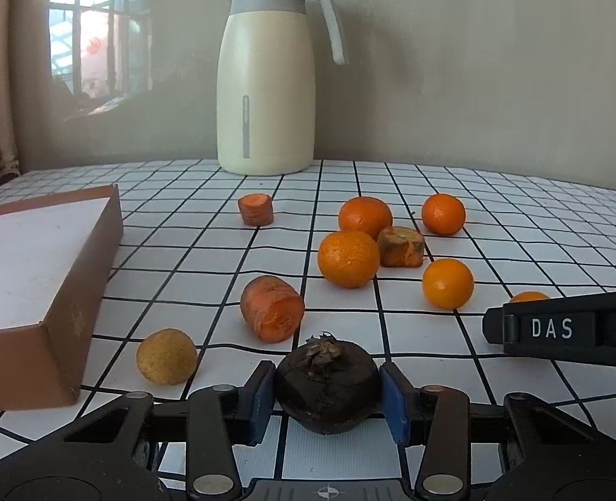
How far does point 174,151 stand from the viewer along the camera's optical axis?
62.5 cm

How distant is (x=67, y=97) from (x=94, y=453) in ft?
2.446

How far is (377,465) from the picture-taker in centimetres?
13.0

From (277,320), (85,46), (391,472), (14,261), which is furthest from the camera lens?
(85,46)

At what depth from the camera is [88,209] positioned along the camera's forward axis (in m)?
0.305

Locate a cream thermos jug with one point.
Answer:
(269, 78)

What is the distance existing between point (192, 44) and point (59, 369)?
1.872 ft

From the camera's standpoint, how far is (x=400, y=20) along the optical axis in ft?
1.698

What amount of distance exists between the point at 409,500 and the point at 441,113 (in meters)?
0.611

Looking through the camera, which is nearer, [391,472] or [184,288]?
[391,472]

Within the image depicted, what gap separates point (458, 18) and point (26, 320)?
65.6cm

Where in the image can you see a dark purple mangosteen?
(326,392)

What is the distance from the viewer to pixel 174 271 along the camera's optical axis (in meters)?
0.267

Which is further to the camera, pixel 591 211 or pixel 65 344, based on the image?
pixel 591 211

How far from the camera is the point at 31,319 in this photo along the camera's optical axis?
204 millimetres

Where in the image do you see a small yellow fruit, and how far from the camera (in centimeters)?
(167, 356), 15.9 centimeters

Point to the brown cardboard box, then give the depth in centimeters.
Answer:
[15,293], 22.8 centimeters

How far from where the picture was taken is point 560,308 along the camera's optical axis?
9.9 centimetres

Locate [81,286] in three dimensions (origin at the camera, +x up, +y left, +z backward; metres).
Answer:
(-0.017, 0.124, -0.188)

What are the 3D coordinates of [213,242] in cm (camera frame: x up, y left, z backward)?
(0.7, 7.8, -31.5)

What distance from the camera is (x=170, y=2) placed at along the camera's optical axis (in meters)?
0.524
